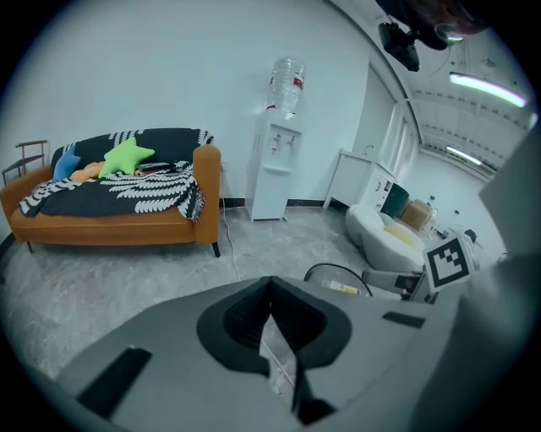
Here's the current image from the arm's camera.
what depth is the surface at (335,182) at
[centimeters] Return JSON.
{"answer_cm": 148.0}
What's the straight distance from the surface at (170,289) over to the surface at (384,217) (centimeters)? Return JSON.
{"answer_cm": 189.6}
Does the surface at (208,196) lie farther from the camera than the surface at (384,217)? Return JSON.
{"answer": false}
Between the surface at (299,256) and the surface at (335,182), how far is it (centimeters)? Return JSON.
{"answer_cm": 117.3}
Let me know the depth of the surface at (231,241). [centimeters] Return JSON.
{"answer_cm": 76.7}
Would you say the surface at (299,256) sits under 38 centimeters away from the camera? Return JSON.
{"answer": false}
